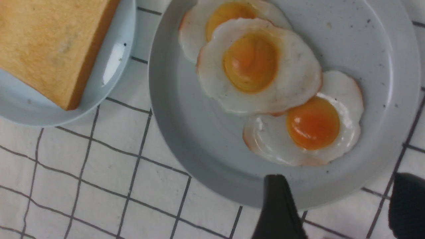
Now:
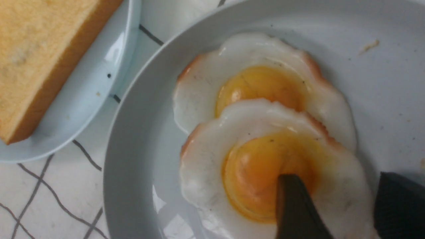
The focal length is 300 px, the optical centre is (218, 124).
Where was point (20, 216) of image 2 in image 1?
[80, 174]
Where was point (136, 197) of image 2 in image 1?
[164, 116]
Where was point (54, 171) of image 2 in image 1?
[100, 127]
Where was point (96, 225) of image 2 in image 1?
[142, 154]
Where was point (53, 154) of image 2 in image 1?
[97, 114]
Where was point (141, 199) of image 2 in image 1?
[168, 117]
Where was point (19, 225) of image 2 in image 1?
[81, 182]
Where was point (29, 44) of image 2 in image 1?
[70, 36]
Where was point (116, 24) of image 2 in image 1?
[123, 9]
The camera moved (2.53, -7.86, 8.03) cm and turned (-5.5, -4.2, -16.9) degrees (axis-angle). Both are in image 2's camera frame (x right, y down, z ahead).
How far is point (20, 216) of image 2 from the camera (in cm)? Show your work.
In image 1: (80, 174)
Lens distortion: small
With the camera's turn undone = (80, 174) rotated by (5.5, 4.2, 16.9) degrees = (102, 107)
Disparity in y = 107 - 216 = -109 px
Pixels from centre = 107 - 124 = -17 px
Depth = (focal length · move down - pixels from centre · move ahead) / disparity = (300 · (-7.86) - (-17) · 8.03) / (-109) = (-2358 - (-136.51)) / (-109) = -2221.49 / (-109) = 20.4 cm
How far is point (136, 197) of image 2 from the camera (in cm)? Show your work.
In image 1: (164, 116)
Lens distortion: small
With the camera's turn undone = (164, 116) rotated by (5.5, 4.2, 16.9) degrees = (195, 75)
Disparity in y = 75 - 197 = -122 px
Pixels from centre = 75 - 124 = -49 px
Depth = (focal length · move down - pixels from centre · move ahead) / disparity = (300 · (-7.86) - (-49) · 8.03) / (-122) = (-2358 - (-393.47)) / (-122) = -1964.53 / (-122) = 16.1 cm
